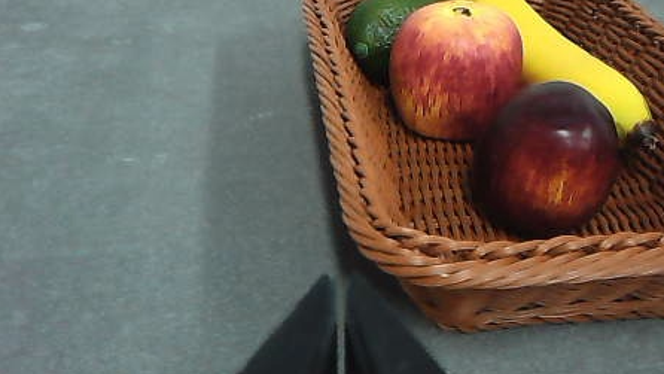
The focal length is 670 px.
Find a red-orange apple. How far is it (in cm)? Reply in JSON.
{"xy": [457, 48], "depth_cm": 33.2}
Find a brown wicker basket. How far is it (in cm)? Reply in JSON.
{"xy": [649, 258], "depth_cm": 22.1}
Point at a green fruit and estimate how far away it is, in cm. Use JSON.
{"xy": [375, 20], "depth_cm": 39.9}
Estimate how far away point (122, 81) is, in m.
0.444
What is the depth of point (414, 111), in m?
0.355
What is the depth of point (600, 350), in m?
0.264
